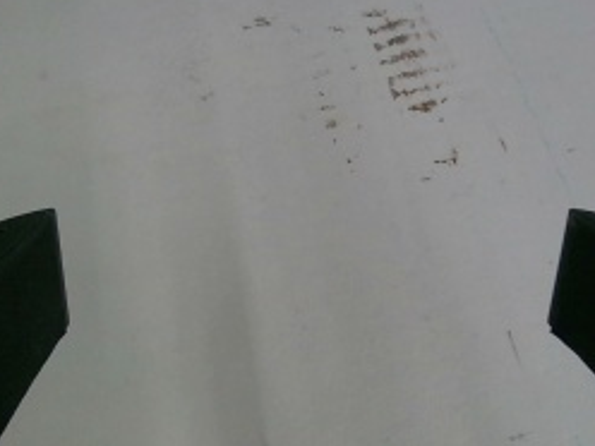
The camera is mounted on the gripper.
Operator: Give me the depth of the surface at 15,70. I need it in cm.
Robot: 25.8 centimetres
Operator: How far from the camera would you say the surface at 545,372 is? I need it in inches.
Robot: 9.9 inches
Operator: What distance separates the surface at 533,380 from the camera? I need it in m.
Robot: 0.250 metres
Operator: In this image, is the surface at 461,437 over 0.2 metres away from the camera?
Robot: Yes
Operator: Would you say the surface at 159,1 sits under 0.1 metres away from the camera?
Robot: No
